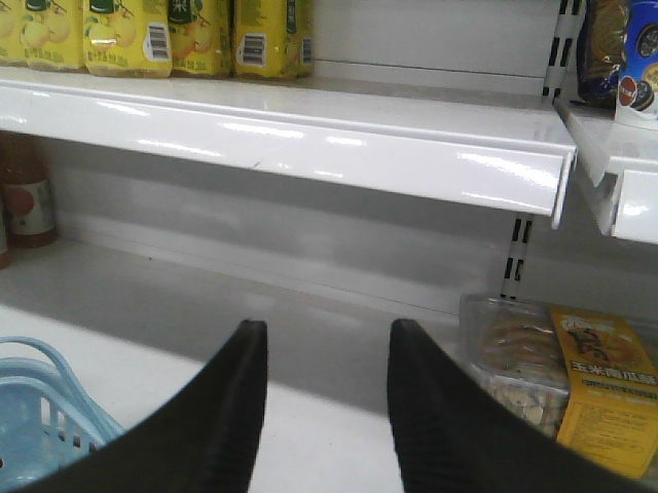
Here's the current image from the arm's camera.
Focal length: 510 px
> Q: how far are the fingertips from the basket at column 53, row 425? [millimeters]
Something like 336 mm.
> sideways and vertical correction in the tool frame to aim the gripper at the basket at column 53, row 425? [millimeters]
The gripper should go 195 mm left and 193 mm down.
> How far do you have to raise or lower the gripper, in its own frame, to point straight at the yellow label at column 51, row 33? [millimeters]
Shift 71 mm up.
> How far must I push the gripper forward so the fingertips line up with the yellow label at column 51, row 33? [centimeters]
Roughly 35.1 cm.
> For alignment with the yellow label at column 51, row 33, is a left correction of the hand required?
yes
